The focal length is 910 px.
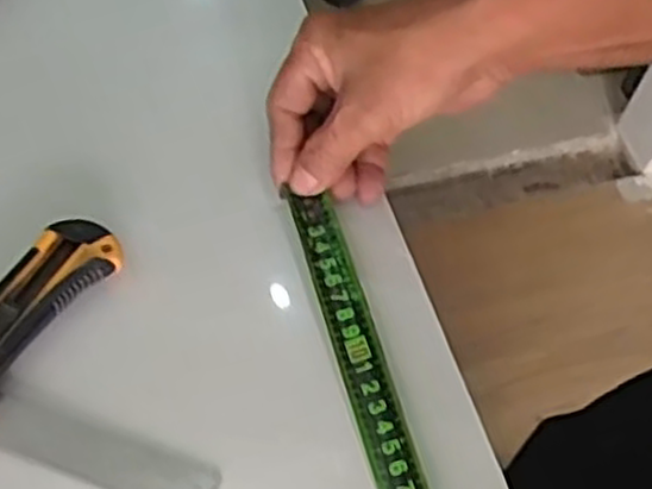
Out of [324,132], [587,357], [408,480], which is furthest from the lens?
[587,357]

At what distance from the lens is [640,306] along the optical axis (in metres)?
1.359

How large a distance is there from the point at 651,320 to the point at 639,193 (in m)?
0.305

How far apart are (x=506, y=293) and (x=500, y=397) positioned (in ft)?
0.479

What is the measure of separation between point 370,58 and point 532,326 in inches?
35.71

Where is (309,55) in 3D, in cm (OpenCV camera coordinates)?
(-0.9, -9.2, 45.3)

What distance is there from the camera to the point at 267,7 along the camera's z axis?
169.6 cm

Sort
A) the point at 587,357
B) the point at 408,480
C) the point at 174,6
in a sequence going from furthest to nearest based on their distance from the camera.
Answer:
the point at 174,6 → the point at 587,357 → the point at 408,480

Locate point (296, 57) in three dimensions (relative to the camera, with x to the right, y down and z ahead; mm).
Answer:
(-15, -92, 457)

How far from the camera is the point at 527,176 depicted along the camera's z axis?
1619 mm

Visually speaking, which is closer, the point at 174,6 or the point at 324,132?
the point at 324,132

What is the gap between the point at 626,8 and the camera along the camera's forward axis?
1.370ft

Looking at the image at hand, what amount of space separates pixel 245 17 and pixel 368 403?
1387mm

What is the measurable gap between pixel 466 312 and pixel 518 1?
0.891 m

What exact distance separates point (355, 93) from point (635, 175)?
1.294 metres

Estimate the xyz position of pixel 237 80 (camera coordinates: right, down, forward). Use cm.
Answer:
(-17.3, -31.6, 177.3)

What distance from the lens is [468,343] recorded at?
1.253 meters

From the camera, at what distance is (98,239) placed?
439 mm

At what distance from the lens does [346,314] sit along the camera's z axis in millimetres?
440

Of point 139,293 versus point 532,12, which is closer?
point 532,12

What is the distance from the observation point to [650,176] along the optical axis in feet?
5.317

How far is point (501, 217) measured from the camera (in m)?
1.412
